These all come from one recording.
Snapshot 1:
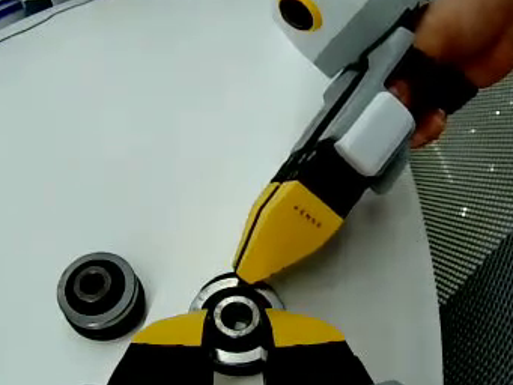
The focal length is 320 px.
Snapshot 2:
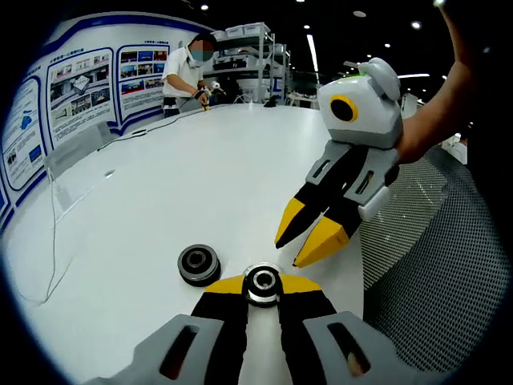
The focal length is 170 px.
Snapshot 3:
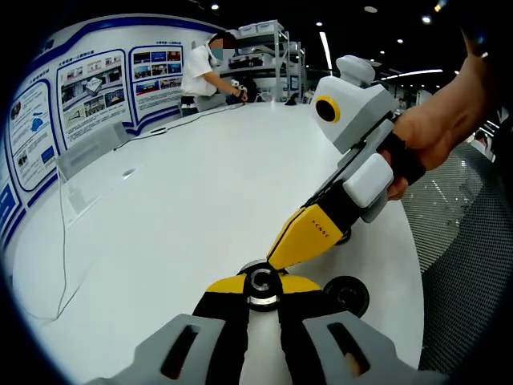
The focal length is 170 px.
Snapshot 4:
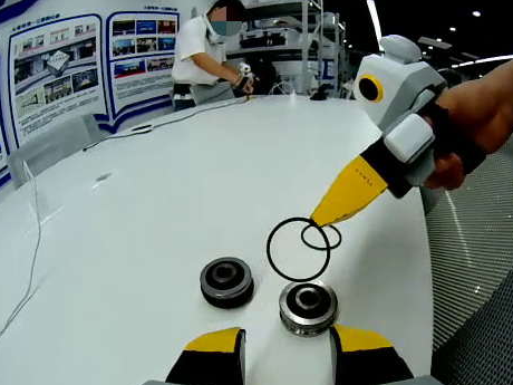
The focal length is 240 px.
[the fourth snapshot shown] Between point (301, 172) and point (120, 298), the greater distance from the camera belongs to point (301, 172).
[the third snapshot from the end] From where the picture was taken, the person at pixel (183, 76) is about 1.096 m away.
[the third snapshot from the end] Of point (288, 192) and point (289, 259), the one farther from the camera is point (288, 192).
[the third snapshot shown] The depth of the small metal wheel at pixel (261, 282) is 0.125 m.
